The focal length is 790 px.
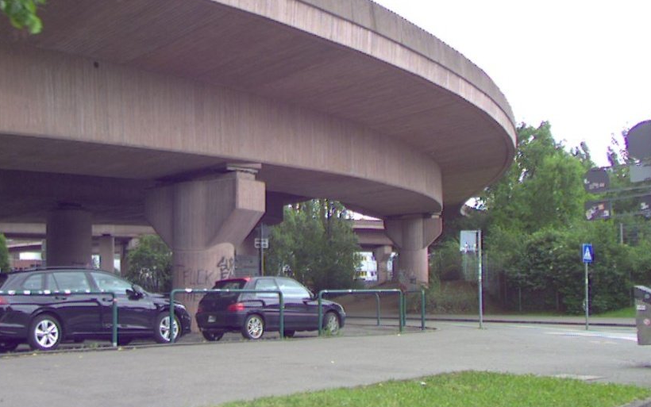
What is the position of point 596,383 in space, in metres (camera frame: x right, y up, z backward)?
(2.99, -1.98, -9.60)

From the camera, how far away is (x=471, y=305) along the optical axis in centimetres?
5019

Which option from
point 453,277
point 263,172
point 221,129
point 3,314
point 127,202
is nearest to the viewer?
point 3,314

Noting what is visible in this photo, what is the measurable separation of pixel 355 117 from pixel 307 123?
387 cm

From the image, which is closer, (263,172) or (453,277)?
(263,172)

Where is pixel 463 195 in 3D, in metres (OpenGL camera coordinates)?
(12.58, 0.61, -79.30)

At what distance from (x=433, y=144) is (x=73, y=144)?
2371 cm

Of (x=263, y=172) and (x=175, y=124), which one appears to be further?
(x=263, y=172)

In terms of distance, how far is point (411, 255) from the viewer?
55580mm

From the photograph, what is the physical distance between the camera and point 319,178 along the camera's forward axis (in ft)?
102

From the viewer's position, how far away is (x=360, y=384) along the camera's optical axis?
882cm

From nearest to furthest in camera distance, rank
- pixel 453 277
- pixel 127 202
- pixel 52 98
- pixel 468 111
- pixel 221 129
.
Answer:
pixel 52 98
pixel 221 129
pixel 468 111
pixel 127 202
pixel 453 277

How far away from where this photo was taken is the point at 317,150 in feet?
90.7

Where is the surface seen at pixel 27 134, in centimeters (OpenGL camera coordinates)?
(-679, 157, -1732)

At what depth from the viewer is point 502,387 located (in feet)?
29.5

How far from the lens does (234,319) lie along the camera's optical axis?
644 inches

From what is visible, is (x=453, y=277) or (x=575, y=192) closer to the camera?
(x=453, y=277)

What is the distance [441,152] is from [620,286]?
11.1 metres

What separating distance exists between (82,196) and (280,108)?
37.6ft

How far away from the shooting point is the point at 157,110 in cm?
2055

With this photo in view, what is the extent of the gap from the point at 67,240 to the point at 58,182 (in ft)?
7.89

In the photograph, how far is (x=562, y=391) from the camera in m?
8.88

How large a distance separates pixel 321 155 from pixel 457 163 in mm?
23593
